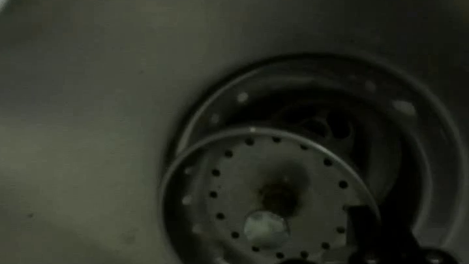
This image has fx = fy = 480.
camera range to the round metal strainer plug: 17 centimetres
distance camera to the pale knob: 18 centimetres
line length the stainless steel sink located at (60, 146) to the drain located at (447, 151): 15 centimetres
